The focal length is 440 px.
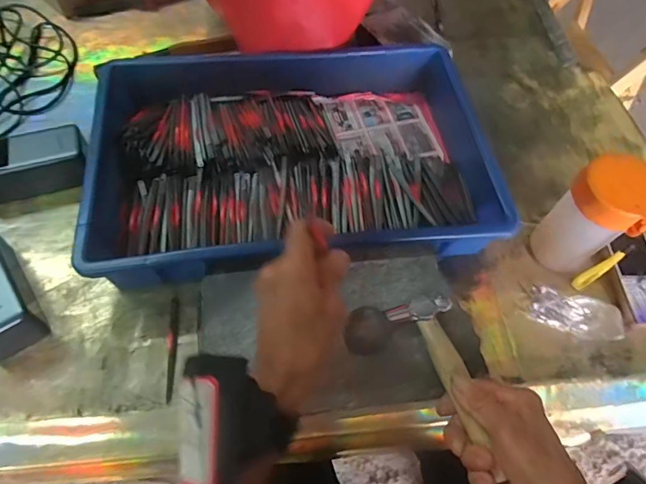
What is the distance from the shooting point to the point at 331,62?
1.886ft

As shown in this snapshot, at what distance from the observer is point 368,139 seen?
0.576 meters

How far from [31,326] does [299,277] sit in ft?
0.934

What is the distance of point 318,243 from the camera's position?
312 mm

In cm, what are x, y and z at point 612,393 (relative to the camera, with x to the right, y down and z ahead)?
(28.4, 14.9, 44.1)

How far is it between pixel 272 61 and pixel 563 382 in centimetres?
48.5

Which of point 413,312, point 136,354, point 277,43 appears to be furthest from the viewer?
point 277,43

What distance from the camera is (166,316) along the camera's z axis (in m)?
0.443

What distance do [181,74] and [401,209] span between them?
0.313m

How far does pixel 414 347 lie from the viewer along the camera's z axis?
389 mm

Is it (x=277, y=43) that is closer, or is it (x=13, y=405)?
(x=13, y=405)

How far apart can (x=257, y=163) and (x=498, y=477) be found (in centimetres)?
37.7

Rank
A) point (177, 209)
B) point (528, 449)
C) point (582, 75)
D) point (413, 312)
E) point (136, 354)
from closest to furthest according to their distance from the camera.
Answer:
point (528, 449) < point (413, 312) < point (136, 354) < point (177, 209) < point (582, 75)

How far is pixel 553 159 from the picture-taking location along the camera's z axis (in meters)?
0.588

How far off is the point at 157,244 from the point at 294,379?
25.4cm

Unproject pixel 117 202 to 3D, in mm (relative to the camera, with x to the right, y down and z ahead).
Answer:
(-225, -43, 478)

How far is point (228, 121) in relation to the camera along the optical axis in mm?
532

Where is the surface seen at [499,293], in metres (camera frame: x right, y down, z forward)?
(0.191, 0.056, 0.485)

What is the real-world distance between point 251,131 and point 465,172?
0.837ft

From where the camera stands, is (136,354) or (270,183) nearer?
(136,354)

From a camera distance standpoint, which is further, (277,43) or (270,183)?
(277,43)

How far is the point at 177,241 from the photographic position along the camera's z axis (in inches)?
18.06

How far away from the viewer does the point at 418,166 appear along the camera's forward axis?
1.648ft
